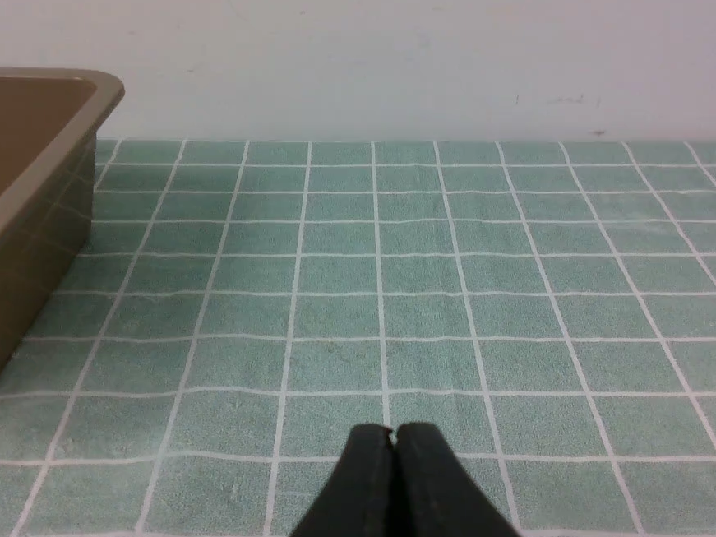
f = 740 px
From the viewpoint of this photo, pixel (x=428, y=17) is 55.0 centimetres away.
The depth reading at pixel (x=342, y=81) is 57.8 centimetres.
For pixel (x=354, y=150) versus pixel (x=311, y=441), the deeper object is pixel (x=354, y=150).
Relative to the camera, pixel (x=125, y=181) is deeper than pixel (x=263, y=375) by 17.0 centimetres.
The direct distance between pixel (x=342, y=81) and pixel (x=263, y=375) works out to 29.7 centimetres.
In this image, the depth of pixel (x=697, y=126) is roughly 60.3 centimetres.
